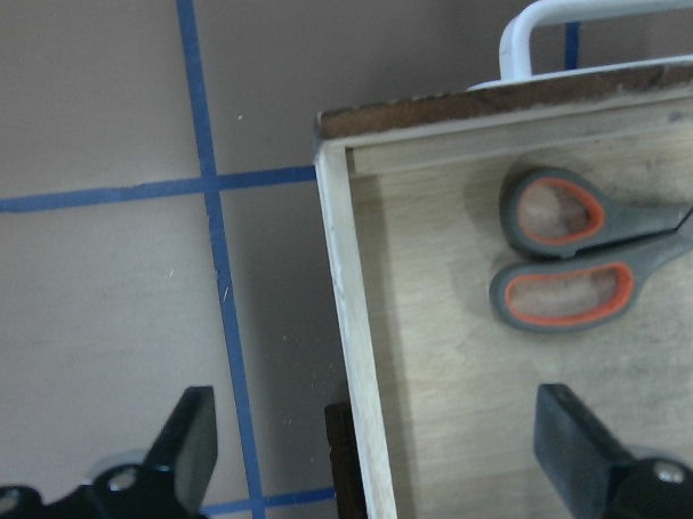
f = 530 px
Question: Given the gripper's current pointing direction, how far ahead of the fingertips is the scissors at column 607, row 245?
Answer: approx. 105 mm

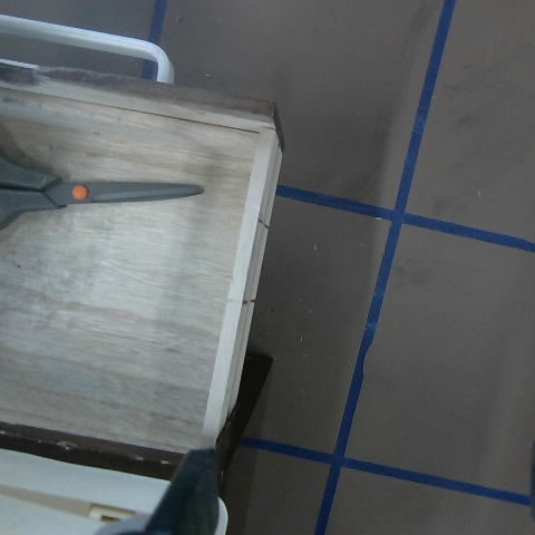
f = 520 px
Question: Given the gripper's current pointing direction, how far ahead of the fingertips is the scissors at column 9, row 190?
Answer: approx. 196 mm

